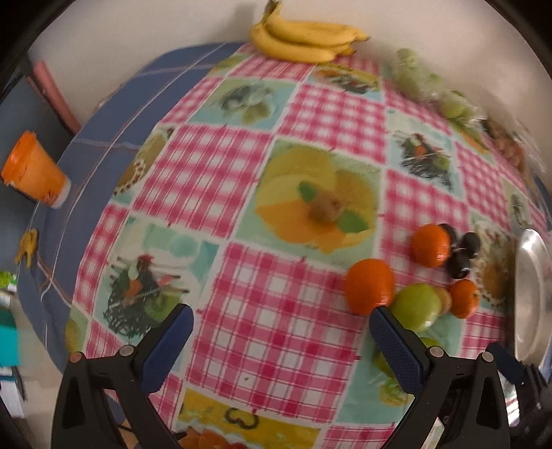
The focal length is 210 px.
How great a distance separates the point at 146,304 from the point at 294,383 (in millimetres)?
136

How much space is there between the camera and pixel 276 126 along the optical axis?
209mm

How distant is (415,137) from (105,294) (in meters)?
0.396

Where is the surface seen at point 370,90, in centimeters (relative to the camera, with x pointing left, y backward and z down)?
(-13.7, -23.8, -23.1)

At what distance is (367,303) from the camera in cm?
12.4

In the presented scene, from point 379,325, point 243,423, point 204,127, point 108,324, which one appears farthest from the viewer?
point 204,127

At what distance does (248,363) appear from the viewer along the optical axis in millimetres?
137

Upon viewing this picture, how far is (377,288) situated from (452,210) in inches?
6.14

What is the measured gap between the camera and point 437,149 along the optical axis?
20.4 centimetres

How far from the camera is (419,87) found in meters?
0.202

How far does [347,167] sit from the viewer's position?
0.191 m

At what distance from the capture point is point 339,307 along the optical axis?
151 mm

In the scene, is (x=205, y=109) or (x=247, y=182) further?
(x=205, y=109)

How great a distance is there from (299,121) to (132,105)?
12.01 inches

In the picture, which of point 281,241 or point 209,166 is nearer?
point 281,241

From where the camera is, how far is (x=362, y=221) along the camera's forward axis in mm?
173

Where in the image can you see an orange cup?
(33, 173)

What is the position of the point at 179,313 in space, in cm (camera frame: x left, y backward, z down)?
(4.8, -8.9, 3.3)
